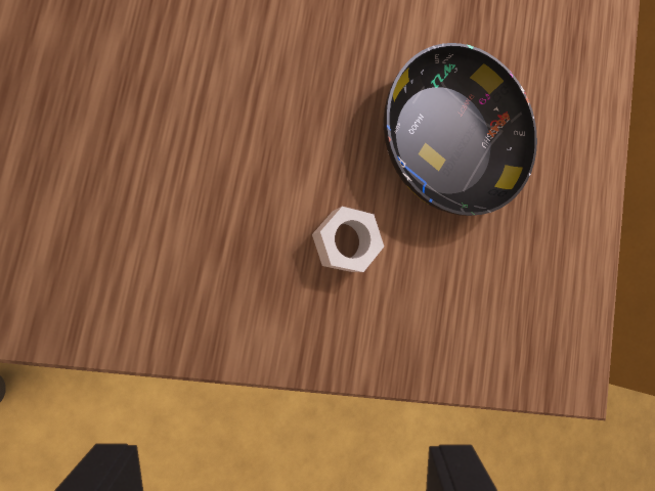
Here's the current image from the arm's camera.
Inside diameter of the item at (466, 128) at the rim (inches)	3.8 inches
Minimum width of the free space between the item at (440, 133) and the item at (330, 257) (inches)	1.0 inches
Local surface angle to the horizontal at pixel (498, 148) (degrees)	39 deg
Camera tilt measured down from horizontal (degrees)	72 deg
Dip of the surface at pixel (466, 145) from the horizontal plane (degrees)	0 deg
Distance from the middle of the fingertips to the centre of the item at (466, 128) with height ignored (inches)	7.1 inches
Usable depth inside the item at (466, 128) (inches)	0.8 inches
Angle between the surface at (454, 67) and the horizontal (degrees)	51 deg
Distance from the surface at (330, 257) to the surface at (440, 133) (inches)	4.3 inches
